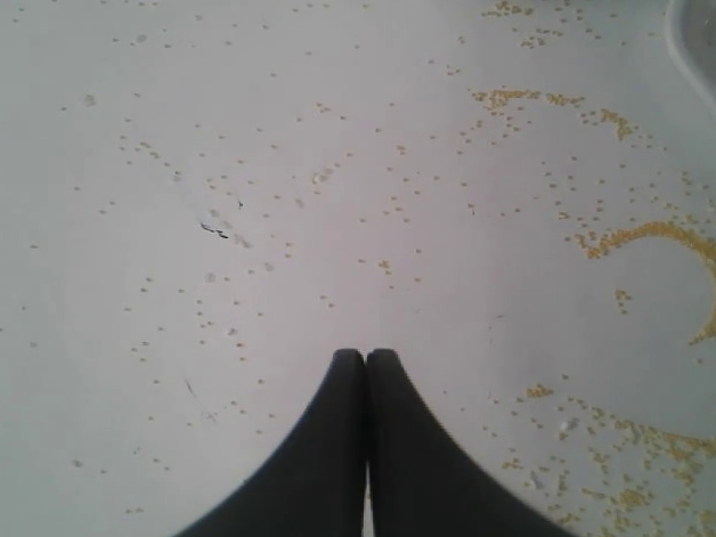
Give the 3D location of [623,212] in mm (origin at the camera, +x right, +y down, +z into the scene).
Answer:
(110, -23, 233)

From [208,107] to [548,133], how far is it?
152mm

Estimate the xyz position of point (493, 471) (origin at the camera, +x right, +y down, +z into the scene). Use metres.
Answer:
(0.055, 0.082, 0.234)

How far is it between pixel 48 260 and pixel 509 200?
0.683 feet

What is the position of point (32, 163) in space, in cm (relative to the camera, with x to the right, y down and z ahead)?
(-15.2, -4.9, 26.2)

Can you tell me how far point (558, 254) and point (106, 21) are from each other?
0.233m

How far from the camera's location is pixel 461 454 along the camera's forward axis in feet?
0.262

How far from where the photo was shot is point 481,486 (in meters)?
0.071

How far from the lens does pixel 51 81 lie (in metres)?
0.264

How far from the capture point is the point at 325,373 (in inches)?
9.57

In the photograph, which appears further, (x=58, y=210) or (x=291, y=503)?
(x=58, y=210)

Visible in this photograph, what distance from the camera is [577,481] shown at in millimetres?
231

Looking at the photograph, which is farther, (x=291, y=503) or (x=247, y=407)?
(x=247, y=407)

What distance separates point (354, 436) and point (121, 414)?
0.656 ft

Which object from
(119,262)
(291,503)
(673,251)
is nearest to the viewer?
(291,503)

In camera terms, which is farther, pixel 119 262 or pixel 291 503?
pixel 119 262

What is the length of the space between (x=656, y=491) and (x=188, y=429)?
192 millimetres

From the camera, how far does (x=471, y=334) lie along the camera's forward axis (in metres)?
0.237

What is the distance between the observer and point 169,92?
25.7cm

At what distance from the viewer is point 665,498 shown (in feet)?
0.744

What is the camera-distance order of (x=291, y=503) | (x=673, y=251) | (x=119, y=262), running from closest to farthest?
(x=291, y=503) → (x=673, y=251) → (x=119, y=262)

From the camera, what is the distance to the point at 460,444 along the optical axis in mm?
236

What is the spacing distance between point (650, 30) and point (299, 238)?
0.174 m
